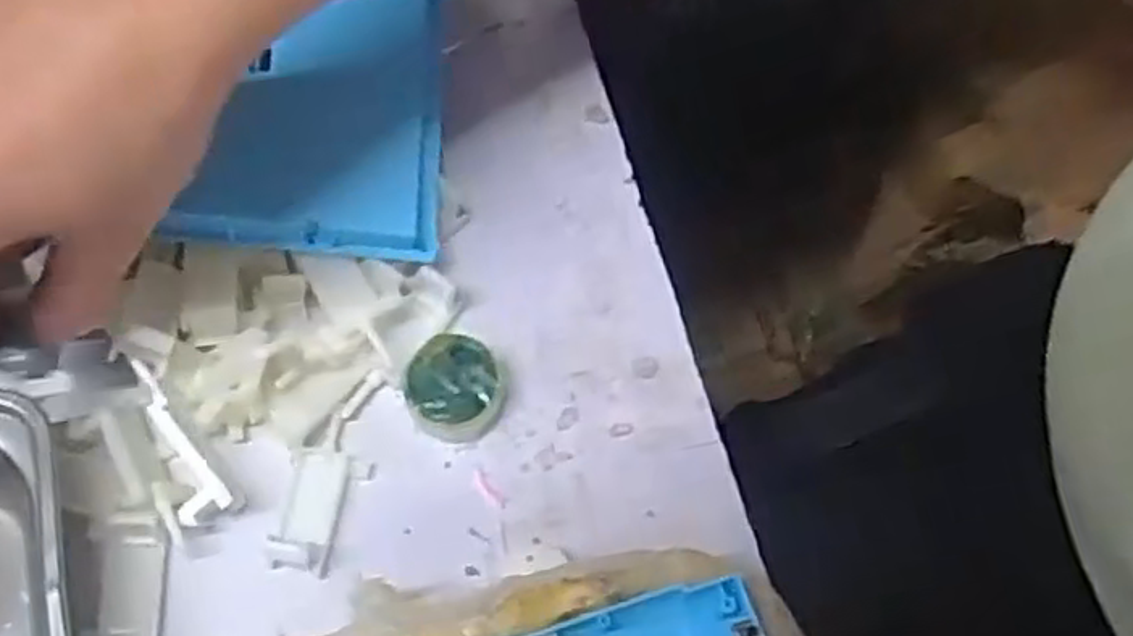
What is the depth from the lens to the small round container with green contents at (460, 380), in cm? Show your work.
Edge pixels: (456, 331), (456, 443)
Physical size parallel to the image plane ≈ 3.7 cm
Size in pixels = 443 - 331 = 112 px
Focal length ≈ 1010 px
Depth = focal length · physical size / size in pixels = 1010 · 3.7 / 112 = 33.4 cm
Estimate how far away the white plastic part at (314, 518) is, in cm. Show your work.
Edge pixels: (334, 449), (293, 568)
Physical size parallel to the image plane ≈ 4.1 cm
Size in pixels = √((334 - 293)² + (568 - 449)²) = 126 px
Depth = focal length · physical size / size in pixels = 1010 · 4.1 / 126 = 32.9 cm
